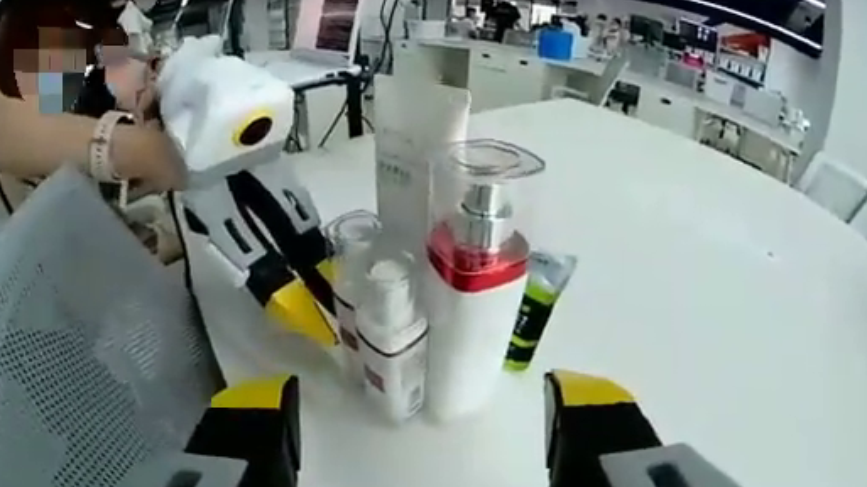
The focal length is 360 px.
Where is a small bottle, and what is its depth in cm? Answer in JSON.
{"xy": [391, 327], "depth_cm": 15.3}
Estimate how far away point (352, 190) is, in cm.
46.6
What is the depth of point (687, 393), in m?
0.19
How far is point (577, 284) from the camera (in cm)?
30.9
